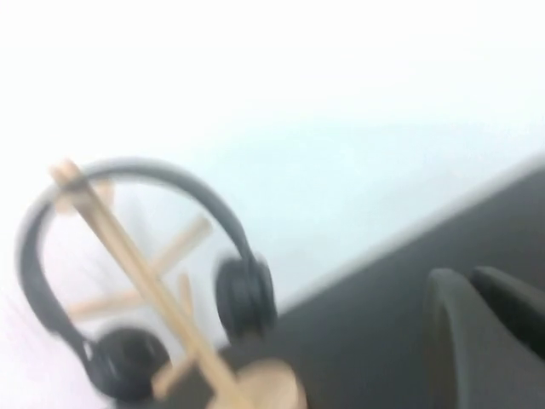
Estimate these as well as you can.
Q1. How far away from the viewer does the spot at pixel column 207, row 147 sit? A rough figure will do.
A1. 0.40 metres

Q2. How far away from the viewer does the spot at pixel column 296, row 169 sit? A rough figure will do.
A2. 0.40 metres

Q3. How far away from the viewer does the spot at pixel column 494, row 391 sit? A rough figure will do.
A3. 0.07 metres

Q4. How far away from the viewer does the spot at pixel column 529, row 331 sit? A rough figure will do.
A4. 0.09 metres

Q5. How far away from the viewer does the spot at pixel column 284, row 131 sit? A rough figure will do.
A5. 0.40 metres

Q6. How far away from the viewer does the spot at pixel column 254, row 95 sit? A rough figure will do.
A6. 0.39 metres

